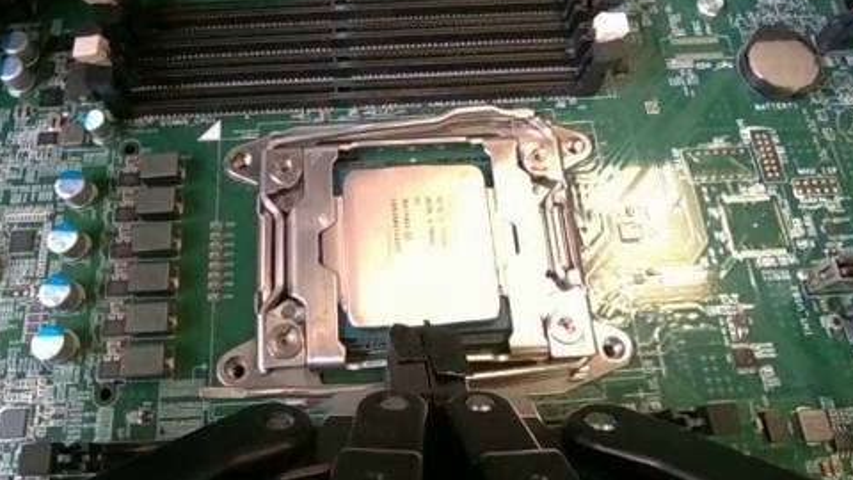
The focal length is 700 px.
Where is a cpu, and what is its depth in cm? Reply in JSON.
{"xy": [418, 239], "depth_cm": 18.2}
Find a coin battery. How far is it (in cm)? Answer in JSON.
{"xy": [779, 59], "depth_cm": 20.9}
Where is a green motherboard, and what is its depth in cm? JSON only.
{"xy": [686, 232], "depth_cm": 19.1}
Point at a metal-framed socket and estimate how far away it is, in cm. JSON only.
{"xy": [286, 249], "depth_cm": 18.4}
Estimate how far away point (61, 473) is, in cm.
15.4
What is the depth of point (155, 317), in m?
0.175
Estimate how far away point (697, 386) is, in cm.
17.4
